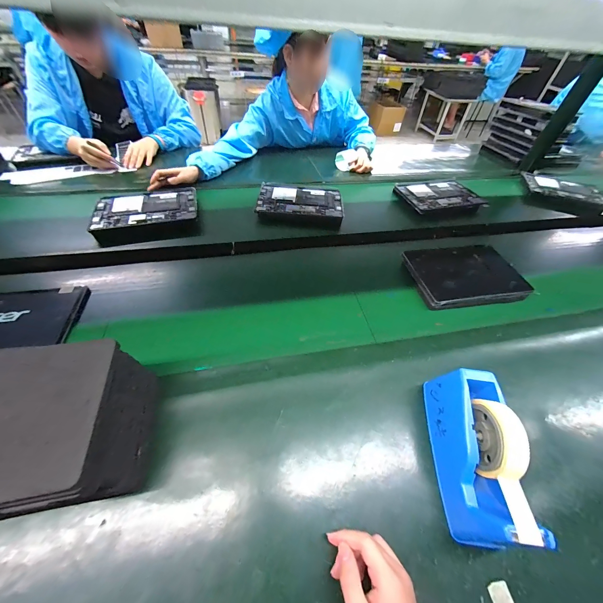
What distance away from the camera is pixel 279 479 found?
1.165 feet

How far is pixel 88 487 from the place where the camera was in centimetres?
24.8

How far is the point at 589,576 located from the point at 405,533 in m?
0.230

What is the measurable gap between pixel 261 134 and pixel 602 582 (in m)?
1.285

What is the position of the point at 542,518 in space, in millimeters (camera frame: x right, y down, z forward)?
(326, 293, 345)

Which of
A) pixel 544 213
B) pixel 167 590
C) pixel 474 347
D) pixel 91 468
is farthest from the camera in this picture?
pixel 544 213

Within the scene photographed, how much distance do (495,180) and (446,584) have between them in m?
1.286

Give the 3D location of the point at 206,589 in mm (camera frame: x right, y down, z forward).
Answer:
(-107, 323, 286)

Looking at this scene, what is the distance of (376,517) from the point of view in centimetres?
33.2

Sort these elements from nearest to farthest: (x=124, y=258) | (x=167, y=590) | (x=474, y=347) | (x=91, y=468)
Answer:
(x=91, y=468), (x=167, y=590), (x=474, y=347), (x=124, y=258)

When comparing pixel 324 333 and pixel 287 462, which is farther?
pixel 324 333

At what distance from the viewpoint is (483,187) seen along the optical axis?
1056 mm

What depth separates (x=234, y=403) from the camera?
0.400m

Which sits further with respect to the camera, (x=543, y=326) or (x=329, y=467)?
(x=543, y=326)

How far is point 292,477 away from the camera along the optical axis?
35.7 centimetres

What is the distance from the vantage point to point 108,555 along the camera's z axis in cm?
29.9

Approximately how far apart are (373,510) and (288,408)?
6.76 inches

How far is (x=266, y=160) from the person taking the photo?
104.3 cm

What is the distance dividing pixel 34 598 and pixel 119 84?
137.5 centimetres

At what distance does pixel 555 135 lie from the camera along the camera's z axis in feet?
3.067

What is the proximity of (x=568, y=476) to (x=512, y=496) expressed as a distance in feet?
0.620

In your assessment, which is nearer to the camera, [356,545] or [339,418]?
[356,545]

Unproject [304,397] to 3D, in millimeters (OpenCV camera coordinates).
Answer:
(4, 157, 418)
